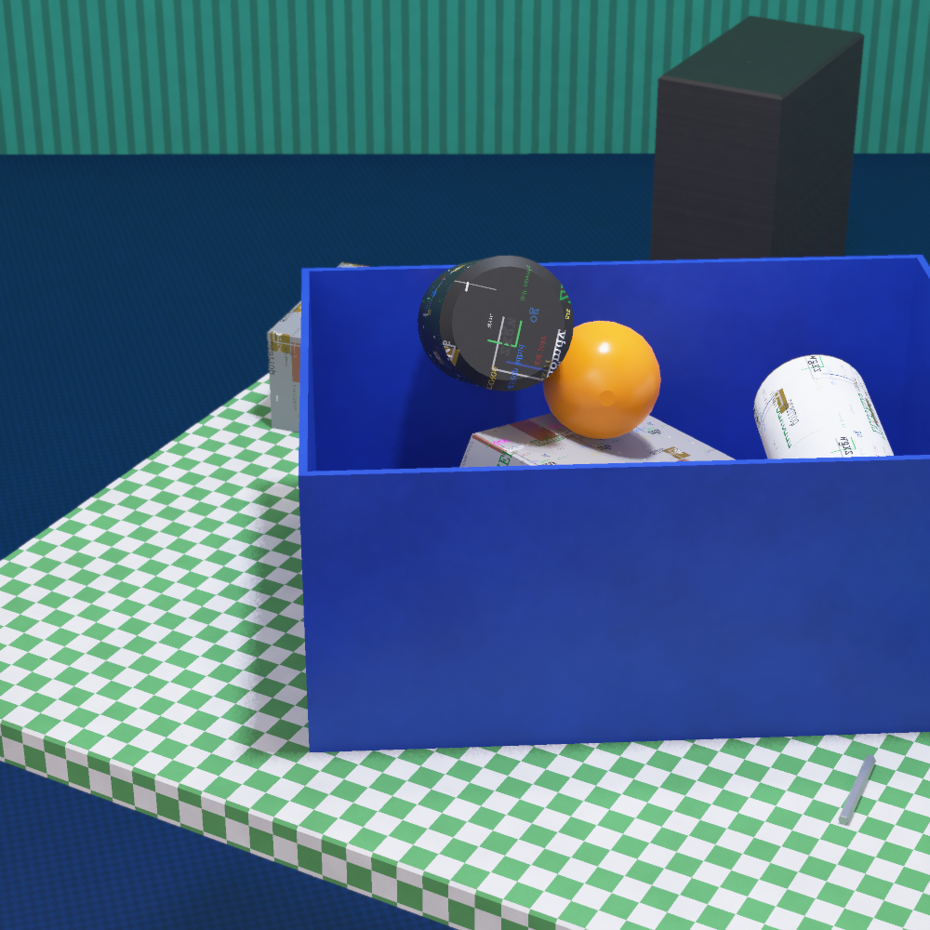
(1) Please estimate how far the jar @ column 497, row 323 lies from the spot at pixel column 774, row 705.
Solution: Roughly 254 mm.
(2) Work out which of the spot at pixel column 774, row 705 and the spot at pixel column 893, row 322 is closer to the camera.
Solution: The spot at pixel column 774, row 705.
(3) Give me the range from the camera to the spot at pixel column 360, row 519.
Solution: Roughly 1107 mm.
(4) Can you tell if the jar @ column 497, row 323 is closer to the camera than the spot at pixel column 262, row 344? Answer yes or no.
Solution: Yes.
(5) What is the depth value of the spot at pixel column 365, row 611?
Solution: Roughly 1134 mm.
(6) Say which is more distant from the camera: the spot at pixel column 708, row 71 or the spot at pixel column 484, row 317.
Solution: The spot at pixel column 708, row 71.
